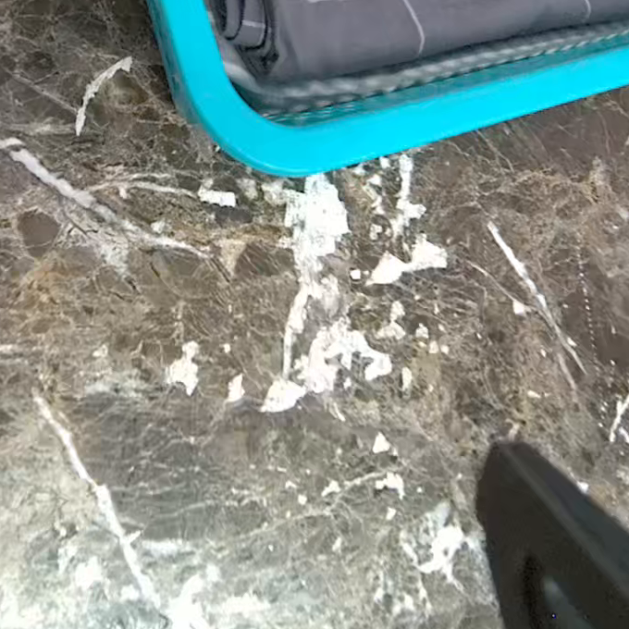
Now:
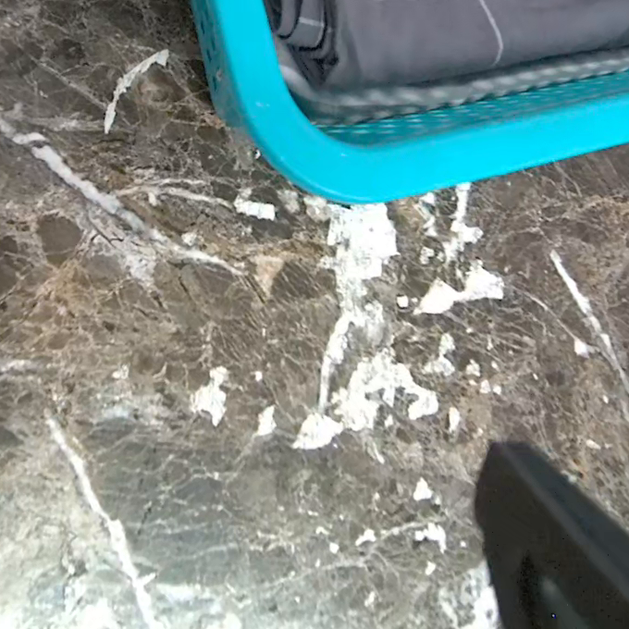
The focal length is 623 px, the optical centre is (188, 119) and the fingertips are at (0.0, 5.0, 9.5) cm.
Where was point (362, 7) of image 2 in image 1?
[297, 9]
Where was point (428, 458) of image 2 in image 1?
[384, 414]
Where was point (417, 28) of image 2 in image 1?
[348, 25]
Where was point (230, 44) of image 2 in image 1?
[179, 45]
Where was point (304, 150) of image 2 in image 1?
[246, 132]
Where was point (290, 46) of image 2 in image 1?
[237, 46]
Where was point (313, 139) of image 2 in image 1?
[253, 122]
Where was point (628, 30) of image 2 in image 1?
[537, 18]
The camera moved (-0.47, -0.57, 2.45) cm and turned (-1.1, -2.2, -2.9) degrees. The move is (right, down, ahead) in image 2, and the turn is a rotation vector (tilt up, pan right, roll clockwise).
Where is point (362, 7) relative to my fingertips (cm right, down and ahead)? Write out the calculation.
In image 1: (297, 9)
Lens distortion: small
Without the rotation = (297, 9) rotated by (1.1, 2.2, 2.9) degrees = (328, 2)
Disparity in x = 328 − 362 = -34 px
Pixels from centre = 328 − 188 = 140 px
Depth = (focal length × move right − pixels from centre × move ahead) ÷ disparity = (623 × (-0.47) − 140 × 2.45) ÷ (-34) = (-292.81 − 343) ÷ (-34) = -635.81 ÷ (-34) = 18.7 cm
Right of the camera ≈ 5.2 cm
Down from the camera ≈ -3.1 cm
From the fingertips = (right, down, depth) − fingertips = (5.2, -3.1, 18.7) − (0.0, 5.0, 9.5) = (5.2, -8.1, 9.2) cm
Would the fingertips close on that exact spot? no
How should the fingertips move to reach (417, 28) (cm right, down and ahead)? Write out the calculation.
In image 1: (348, 25)
Lens distortion: small
Without the rotation = (348, 25) rotated by (1.1, 2.2, 2.9) degrees = (379, 21)
Disparity in x = 379 − 417 = -38 px
Pixels from centre = 379 − 188 = 191 px
Depth = (focal length × move right − pixels from centre × move ahead) ÷ disparity = (623 × (-0.47) − 191 × 2.45) ÷ (-38) = (-292.81 − 467.95) ÷ (-38) = -760.76 ÷ (-38) = 20.0 cm
Right of the camera ≈ 7.4 cm
Down from the camera ≈ -2.7 cm
From the fingertips = (right, down, depth) − fingertips = (7.4, -2.7, 20.0) − (0.0, 5.0, 9.5) = (7.4, -7.7, 10.5) cm
Would the fingertips close on that exact spot? no
